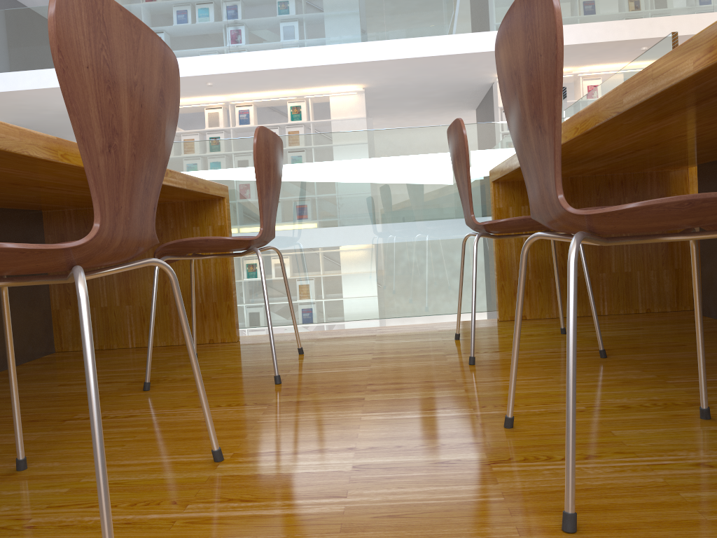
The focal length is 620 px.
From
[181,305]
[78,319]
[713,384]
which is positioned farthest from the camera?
[78,319]

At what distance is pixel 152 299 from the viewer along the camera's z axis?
5.58 feet

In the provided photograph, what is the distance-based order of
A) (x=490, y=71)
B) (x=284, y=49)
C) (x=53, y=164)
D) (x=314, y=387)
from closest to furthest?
(x=53, y=164) < (x=314, y=387) < (x=284, y=49) < (x=490, y=71)

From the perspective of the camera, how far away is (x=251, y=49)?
23.6 feet

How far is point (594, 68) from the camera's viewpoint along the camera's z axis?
803 centimetres

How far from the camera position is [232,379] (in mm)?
1749

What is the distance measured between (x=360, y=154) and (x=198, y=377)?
1603mm

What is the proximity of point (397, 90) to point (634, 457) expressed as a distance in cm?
803

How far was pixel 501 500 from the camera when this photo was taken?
2.83 ft

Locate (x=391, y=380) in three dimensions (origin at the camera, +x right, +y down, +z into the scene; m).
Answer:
(0.09, 0.29, 1.62)

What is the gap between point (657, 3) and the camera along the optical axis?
6913 mm

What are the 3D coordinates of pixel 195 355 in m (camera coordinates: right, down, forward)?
(-0.28, 0.15, 1.05)

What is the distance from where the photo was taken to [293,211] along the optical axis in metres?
2.50

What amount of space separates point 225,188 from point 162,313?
1.78 feet

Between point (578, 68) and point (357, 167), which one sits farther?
point (578, 68)

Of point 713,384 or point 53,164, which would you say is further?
point 713,384

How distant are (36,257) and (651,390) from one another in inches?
48.5

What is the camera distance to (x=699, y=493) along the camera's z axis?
33.3 inches

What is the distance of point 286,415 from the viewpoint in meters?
1.36

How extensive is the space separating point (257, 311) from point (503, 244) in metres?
1.02

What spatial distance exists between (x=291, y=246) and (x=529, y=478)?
171 cm

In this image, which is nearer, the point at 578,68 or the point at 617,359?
the point at 617,359

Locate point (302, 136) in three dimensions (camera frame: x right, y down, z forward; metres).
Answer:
(-0.22, -0.53, 2.49)
